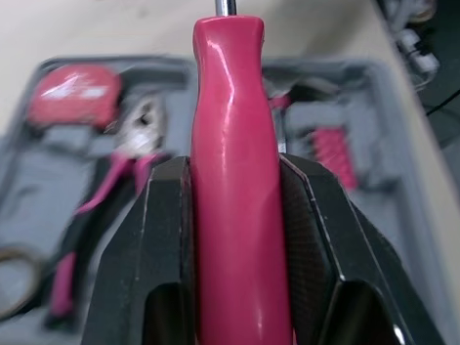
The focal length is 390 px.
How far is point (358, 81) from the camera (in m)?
0.259
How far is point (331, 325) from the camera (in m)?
0.062
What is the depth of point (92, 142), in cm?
24.0
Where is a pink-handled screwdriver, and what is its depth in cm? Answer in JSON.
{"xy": [244, 322], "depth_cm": 7.0}
